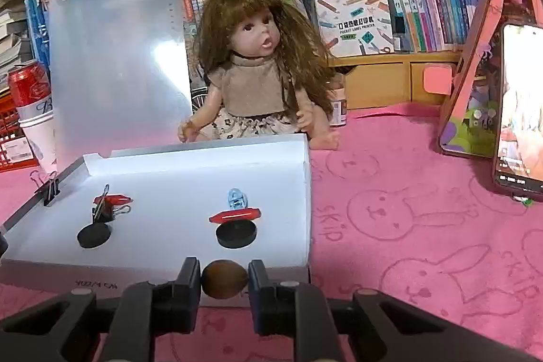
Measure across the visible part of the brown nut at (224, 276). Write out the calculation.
True span ≈ 1.6 cm
Edge pixels: (224, 259), (224, 299)
Span in pixels = 299 − 259 = 40 px
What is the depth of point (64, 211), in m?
0.387
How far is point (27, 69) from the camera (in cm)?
46.4
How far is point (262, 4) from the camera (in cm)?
39.9
